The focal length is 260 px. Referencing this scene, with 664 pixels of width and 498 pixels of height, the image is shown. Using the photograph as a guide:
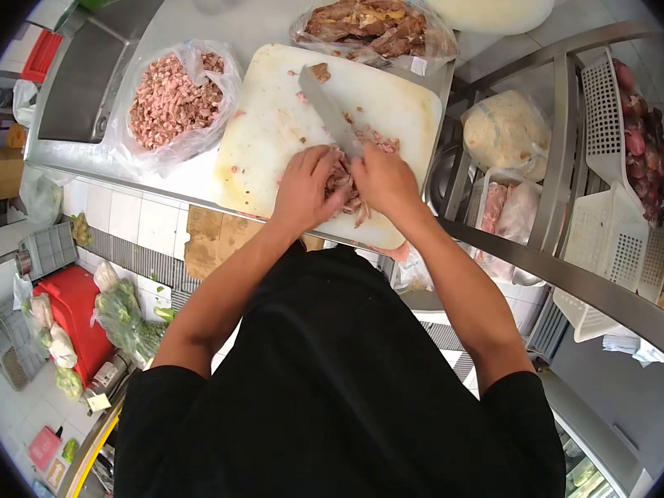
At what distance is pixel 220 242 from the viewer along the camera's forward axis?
136.1 cm

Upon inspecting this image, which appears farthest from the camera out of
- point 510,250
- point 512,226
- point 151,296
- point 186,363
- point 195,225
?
point 151,296

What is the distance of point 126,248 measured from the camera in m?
1.356

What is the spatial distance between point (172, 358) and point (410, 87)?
593 millimetres

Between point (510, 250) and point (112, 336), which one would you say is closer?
point (510, 250)

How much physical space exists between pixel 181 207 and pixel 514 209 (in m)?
1.550

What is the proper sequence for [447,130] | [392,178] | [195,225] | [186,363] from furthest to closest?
1. [195,225]
2. [447,130]
3. [392,178]
4. [186,363]

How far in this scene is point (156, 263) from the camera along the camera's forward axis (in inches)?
55.60

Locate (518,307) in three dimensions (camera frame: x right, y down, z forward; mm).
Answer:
(1527, 487, 1646)

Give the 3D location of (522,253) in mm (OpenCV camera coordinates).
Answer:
(325, 8, 347)

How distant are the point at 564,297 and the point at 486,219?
31.6cm

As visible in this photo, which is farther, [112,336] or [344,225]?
[112,336]

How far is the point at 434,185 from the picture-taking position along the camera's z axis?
0.913 m

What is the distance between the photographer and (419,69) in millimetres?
410

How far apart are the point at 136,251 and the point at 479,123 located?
1956 mm

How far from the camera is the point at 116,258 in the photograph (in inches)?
54.01

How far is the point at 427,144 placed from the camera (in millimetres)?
443

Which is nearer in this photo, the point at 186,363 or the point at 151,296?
the point at 186,363

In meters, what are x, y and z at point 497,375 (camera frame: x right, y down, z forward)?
(0.190, 0.146, 0.221)

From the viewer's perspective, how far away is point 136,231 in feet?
4.345

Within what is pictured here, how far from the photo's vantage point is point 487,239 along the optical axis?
1.502 ft

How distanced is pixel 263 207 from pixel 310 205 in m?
0.123

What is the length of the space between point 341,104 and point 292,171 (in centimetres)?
16.9
